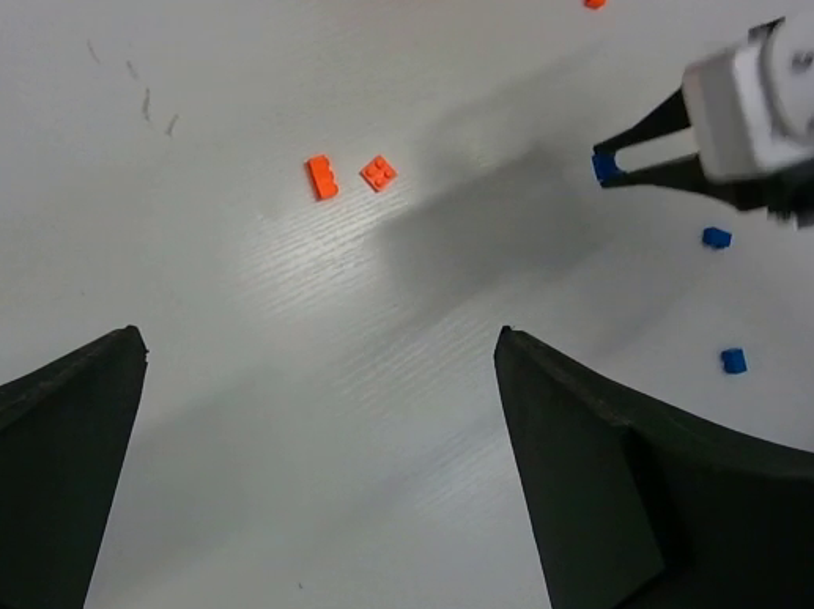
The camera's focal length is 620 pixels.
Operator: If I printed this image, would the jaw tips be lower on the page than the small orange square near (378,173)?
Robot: Yes
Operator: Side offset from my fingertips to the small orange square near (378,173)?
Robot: Right 0.028 m
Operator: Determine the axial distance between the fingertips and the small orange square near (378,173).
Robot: About 0.194 m
